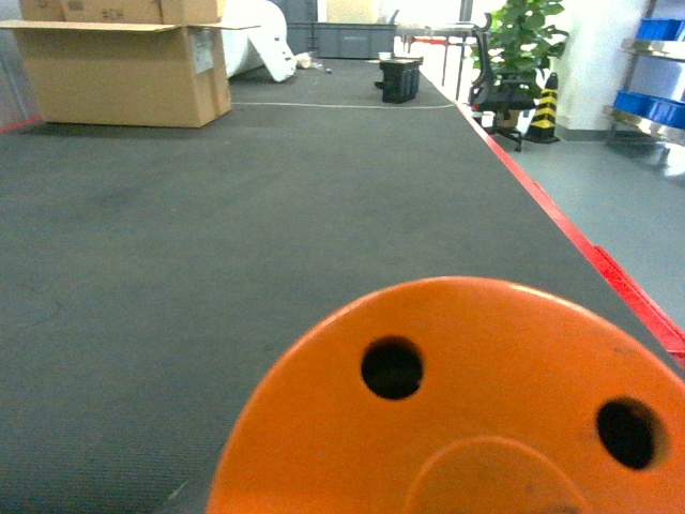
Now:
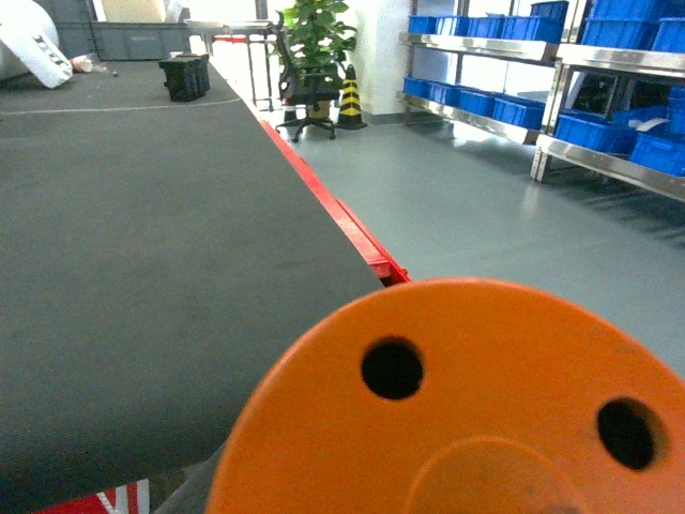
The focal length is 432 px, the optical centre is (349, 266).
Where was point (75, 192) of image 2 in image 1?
[307, 189]
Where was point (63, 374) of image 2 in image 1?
hidden
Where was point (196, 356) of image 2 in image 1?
hidden
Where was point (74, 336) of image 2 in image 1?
hidden
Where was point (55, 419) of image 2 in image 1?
hidden
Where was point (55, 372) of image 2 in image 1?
hidden
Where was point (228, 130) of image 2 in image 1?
[446, 139]
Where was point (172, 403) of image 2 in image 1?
hidden
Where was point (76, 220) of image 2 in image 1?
[311, 221]
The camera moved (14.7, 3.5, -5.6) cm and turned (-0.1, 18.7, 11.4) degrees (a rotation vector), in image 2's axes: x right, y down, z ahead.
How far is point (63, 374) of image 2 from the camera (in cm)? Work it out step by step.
In image 1: hidden, so can't triangulate
Depth ~ 39.1 cm
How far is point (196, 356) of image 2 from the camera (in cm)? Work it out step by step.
In image 1: hidden, so can't triangulate
Depth ~ 41.6 cm
